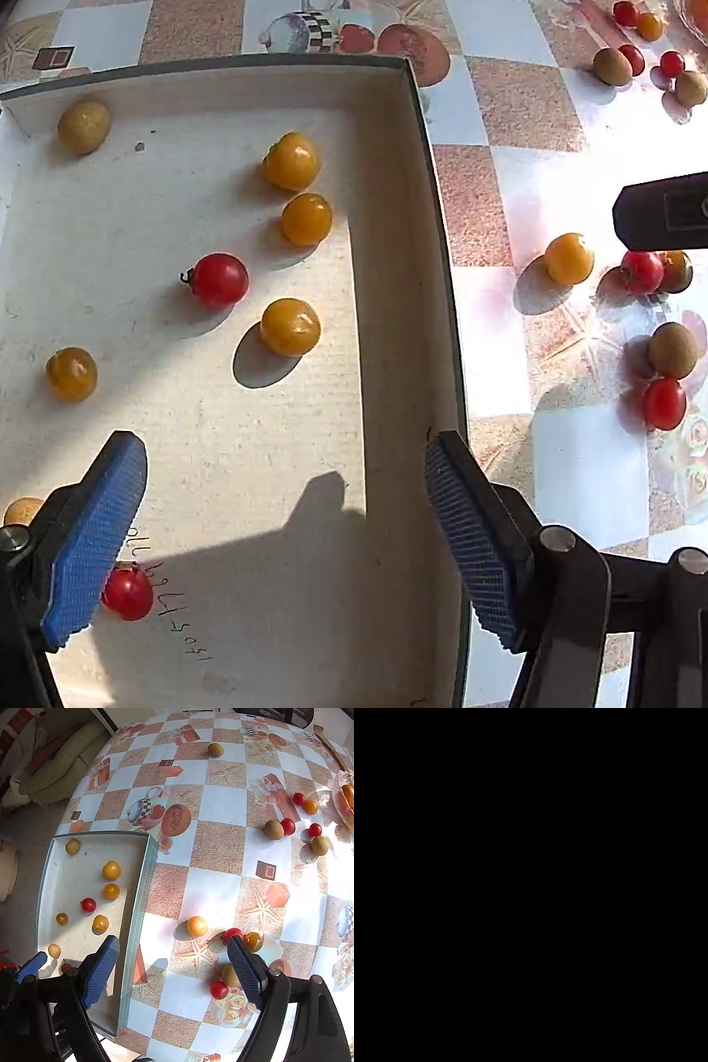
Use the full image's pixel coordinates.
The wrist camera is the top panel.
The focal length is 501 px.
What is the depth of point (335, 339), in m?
0.206
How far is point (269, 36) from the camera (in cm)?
26.5
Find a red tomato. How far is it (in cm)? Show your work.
Position in the image: (221, 279)
Edges: (196, 299), (241, 262)
Apparent size = √((241 - 196)² + (299 - 262)²) = 58 px
Physical size ≈ 2.4 cm
Distance from the camera = focal length × physical size / apparent size = 501 × 2.4 / 58 = 20.7 cm
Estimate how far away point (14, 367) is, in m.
0.211
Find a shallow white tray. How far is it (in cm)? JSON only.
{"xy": [431, 241], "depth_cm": 19.4}
